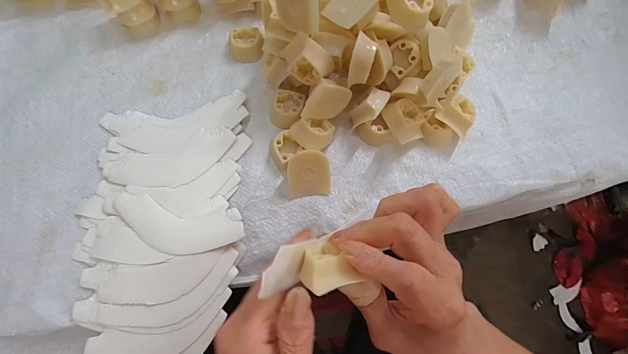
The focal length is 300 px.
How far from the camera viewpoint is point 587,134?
12.82 inches

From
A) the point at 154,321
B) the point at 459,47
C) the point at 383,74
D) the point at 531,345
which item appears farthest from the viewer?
the point at 531,345

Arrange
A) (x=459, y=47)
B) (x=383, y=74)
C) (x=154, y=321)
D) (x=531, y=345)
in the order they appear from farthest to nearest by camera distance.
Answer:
(x=531, y=345), (x=459, y=47), (x=383, y=74), (x=154, y=321)

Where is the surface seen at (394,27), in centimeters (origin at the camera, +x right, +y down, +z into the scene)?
(7.2, -13.3, 27.2)

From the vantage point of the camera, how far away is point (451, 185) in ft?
1.001

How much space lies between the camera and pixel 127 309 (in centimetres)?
24.9

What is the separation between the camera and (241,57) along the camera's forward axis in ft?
1.089

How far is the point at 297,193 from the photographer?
11.19 inches

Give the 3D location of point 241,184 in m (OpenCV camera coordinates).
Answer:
(-0.070, 0.007, 0.291)

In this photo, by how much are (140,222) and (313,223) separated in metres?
0.153

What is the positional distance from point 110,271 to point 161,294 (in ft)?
0.158

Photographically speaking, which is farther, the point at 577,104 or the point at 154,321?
the point at 577,104

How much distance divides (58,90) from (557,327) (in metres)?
1.322

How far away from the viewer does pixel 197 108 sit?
1.037 ft

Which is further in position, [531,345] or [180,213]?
[531,345]

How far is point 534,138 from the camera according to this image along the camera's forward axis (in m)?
0.322

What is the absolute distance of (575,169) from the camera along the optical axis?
0.316 metres

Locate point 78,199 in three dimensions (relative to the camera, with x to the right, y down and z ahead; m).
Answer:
(-0.217, 0.021, 0.278)

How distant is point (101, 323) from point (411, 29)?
36.5cm

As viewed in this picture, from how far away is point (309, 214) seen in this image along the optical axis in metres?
0.288

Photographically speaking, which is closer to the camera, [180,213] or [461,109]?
[180,213]

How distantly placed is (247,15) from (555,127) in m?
0.366

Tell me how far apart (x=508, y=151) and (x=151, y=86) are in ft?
1.256
